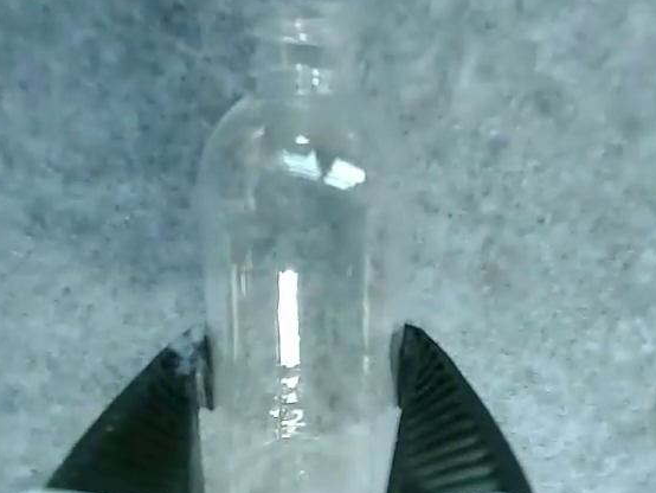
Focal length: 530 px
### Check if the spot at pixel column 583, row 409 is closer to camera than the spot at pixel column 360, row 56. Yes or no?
no

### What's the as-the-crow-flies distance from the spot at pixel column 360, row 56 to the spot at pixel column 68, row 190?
0.072m

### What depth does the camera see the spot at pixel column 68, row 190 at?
0.121m

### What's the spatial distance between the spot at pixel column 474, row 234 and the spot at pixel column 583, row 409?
0.062m

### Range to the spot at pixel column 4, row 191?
0.121m

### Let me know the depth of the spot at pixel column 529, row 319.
0.136m

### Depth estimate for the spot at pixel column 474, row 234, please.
0.127m

